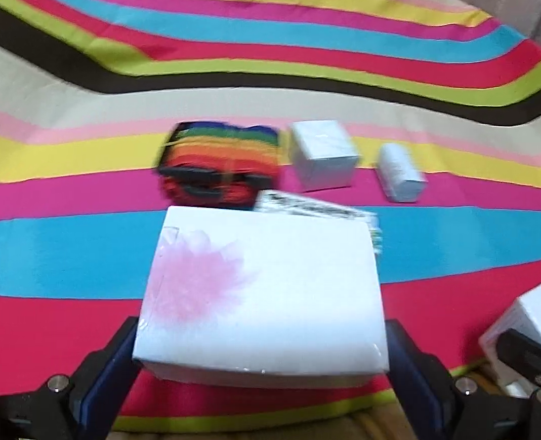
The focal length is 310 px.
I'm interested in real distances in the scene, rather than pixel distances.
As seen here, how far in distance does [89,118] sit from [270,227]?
0.245m

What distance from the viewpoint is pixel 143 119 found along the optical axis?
26.6cm

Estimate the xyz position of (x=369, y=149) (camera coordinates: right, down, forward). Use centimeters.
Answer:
(9.2, -6.6, 27.7)

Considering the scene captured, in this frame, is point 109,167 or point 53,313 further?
point 109,167

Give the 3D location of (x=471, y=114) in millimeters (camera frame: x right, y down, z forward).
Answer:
(309, -165, 389)

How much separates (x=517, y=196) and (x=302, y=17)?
1.384 feet

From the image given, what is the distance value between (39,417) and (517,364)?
0.195 m

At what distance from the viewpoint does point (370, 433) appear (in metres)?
0.121

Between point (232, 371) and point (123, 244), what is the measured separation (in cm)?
12.7

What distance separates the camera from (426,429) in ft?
0.208

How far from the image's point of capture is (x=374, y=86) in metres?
0.374

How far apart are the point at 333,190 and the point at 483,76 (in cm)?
45.9

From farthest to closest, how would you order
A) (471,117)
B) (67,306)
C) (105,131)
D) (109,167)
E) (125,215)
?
(471,117) → (105,131) → (109,167) → (125,215) → (67,306)

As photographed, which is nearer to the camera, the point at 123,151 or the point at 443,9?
the point at 123,151

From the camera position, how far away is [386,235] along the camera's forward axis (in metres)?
0.215

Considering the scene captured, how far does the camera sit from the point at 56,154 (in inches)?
8.86

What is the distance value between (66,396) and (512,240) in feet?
1.114

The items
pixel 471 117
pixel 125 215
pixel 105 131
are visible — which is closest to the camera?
pixel 125 215

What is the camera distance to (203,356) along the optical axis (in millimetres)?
93

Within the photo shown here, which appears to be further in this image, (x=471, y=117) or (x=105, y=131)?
(x=471, y=117)

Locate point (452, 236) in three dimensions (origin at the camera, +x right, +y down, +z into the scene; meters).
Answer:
(0.148, 0.012, 0.224)

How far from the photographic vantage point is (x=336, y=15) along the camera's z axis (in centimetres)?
45.4

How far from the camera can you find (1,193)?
190 mm
